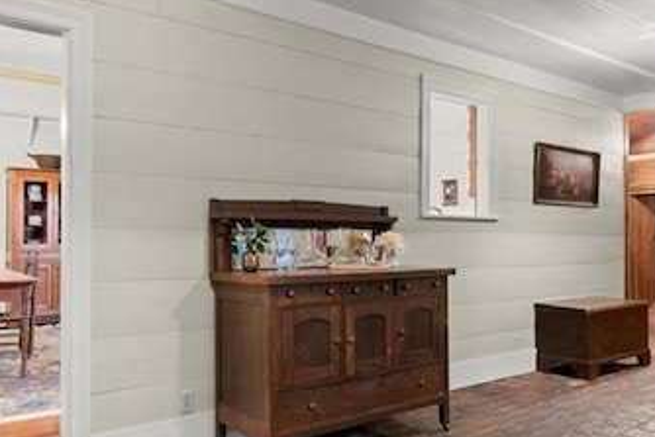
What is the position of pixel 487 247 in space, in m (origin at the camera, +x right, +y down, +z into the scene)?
(1.38, 0.27, 5.03)

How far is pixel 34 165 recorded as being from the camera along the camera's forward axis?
7.41 metres

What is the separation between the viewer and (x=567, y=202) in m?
5.82

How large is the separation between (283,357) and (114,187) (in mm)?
1283

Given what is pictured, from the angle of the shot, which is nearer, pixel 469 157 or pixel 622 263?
pixel 469 157

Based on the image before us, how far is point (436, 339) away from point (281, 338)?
121cm

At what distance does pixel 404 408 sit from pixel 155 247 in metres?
1.76

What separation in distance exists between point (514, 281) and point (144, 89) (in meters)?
3.66

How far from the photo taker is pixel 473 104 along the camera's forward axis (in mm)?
5106

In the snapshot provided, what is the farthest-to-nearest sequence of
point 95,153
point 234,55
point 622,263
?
point 622,263, point 234,55, point 95,153

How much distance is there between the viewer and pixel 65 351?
292 centimetres

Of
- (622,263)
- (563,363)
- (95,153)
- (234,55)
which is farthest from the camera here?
(622,263)

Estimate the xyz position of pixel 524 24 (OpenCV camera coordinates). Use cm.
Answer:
(145, -143, 437)

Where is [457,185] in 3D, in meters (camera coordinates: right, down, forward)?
(1.32, -0.33, 5.91)

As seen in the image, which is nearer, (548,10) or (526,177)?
(548,10)

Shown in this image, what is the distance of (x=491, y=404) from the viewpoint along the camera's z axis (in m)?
4.26

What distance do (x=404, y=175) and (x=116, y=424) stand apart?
2658mm

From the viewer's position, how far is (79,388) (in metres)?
2.91

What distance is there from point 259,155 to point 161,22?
946 millimetres

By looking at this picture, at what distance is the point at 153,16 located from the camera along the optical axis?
3.24m

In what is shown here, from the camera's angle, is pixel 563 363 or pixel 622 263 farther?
pixel 622 263

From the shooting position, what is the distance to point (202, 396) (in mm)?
3333

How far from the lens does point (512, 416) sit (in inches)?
156
